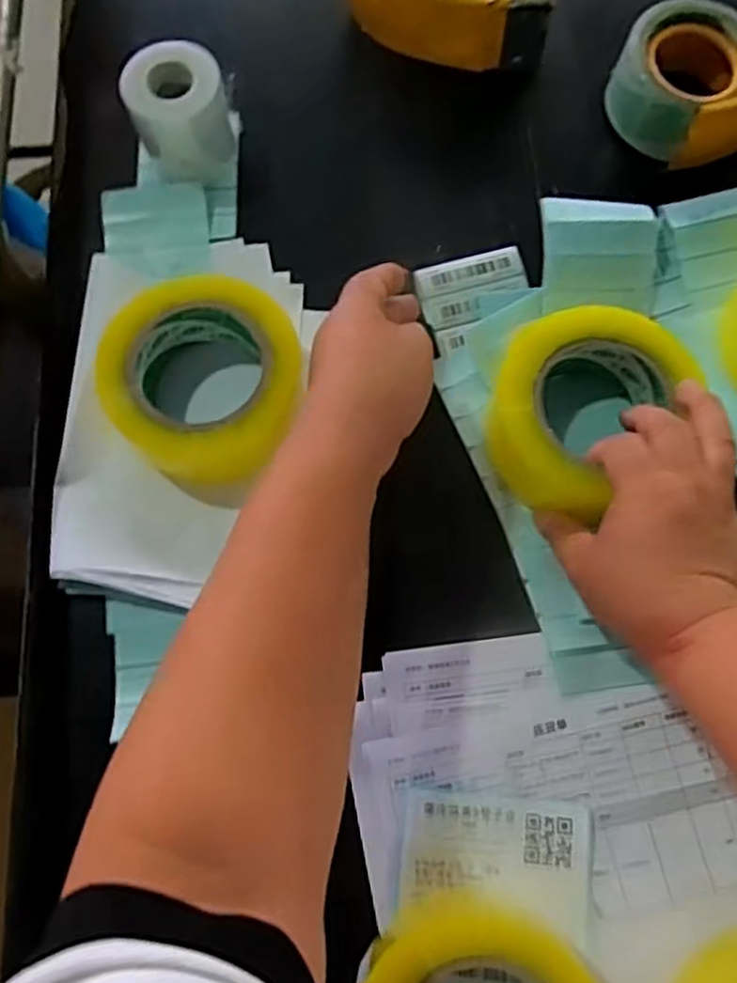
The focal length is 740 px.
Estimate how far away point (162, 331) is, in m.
0.44
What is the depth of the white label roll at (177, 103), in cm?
52.1
